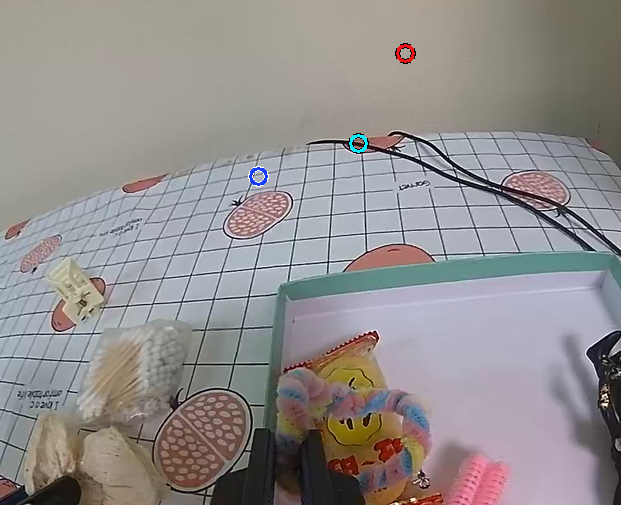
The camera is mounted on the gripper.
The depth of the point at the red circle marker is 40.2 centimetres.
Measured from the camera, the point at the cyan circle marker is 42.5 centimetres away.
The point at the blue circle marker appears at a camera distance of 42.2 centimetres.
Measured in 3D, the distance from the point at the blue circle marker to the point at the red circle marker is 22.2 centimetres.
